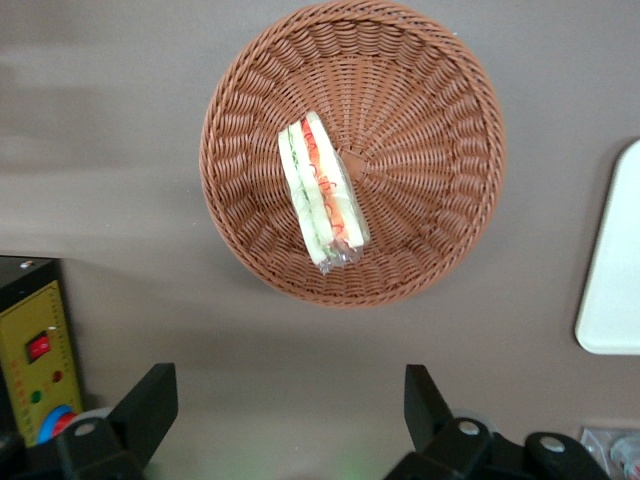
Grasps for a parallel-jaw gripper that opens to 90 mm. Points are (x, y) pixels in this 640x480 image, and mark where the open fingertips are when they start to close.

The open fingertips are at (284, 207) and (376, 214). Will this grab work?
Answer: Yes

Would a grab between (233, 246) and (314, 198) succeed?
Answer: No

